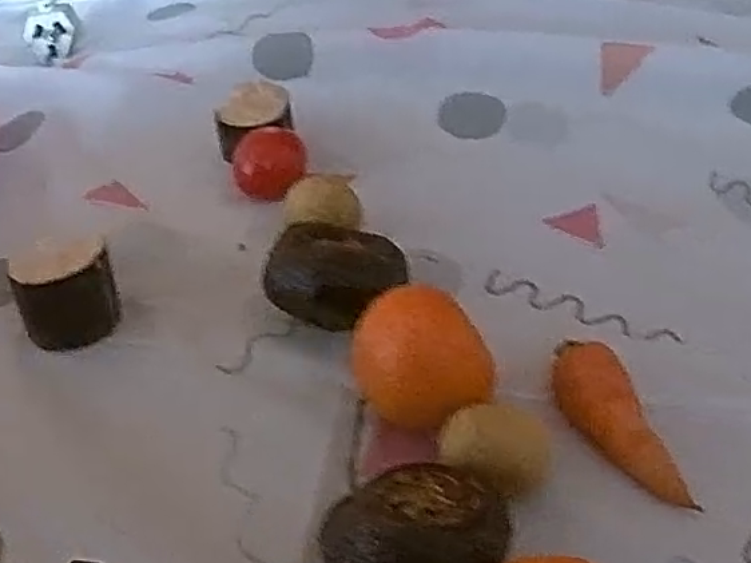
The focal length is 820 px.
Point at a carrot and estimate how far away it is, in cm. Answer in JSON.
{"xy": [622, 421], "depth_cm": 22.1}
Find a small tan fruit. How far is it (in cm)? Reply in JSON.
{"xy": [497, 448], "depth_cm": 20.3}
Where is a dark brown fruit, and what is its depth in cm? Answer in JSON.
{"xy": [414, 535], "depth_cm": 17.2}
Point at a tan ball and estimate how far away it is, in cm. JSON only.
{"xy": [324, 203], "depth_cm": 28.4}
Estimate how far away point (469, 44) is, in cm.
37.6
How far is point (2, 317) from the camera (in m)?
0.255
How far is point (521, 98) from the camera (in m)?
0.373
